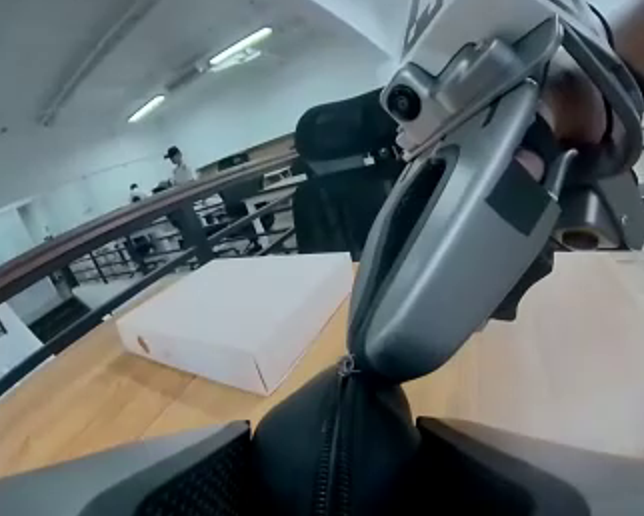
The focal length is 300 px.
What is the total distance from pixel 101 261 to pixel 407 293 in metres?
5.071

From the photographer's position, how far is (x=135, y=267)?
3.756 m

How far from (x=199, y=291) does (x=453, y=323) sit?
1.457ft

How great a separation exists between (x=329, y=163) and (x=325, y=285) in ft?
1.529

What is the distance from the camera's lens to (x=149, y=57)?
3.766m

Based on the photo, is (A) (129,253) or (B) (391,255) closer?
(B) (391,255)

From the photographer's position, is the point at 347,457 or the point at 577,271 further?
the point at 577,271

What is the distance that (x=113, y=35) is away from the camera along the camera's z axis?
288.4 cm

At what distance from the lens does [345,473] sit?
2.83 inches

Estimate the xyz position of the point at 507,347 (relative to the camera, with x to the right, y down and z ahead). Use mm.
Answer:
(182, 86, 261)

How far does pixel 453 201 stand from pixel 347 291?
36.7 cm

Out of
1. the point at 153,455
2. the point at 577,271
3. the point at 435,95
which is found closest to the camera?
the point at 153,455

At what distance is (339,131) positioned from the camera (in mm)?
703

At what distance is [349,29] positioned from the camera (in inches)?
111.90

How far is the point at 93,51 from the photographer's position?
2.997 meters

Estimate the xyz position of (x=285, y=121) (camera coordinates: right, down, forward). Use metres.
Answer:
(-0.612, -2.247, 4.748)

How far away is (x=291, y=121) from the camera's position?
15.518 ft

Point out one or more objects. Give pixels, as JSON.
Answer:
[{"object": "black glasses case", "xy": [333, 507]}]
